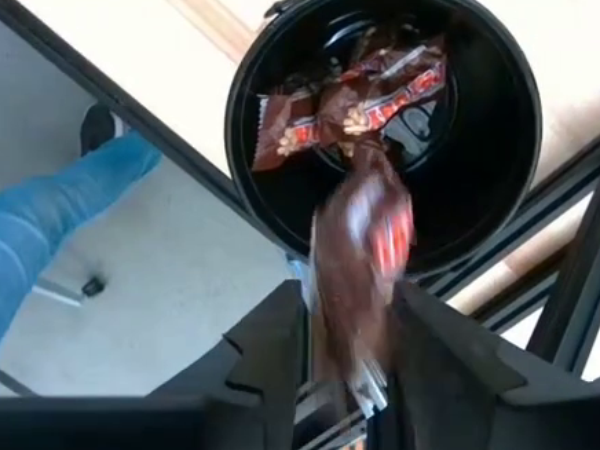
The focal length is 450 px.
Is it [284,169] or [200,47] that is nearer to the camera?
[284,169]

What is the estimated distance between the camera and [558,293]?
22.6 cm

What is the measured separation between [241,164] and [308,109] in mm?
50

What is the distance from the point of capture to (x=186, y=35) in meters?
0.316

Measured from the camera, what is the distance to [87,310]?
161.9 centimetres

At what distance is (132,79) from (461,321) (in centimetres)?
32.3

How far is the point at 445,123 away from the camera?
29.6cm

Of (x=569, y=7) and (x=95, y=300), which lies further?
(x=95, y=300)

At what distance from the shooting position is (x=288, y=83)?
0.793 ft

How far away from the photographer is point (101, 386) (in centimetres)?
180.3

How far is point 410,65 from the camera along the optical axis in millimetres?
246

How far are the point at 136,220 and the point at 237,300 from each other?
0.405 meters

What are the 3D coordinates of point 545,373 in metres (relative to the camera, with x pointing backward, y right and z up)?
(-0.061, 0.035, -0.021)

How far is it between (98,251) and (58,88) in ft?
1.719

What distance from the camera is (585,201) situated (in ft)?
1.010

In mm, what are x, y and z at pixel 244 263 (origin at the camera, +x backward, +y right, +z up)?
(-1413, -173, -121)

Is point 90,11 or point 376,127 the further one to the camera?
point 90,11
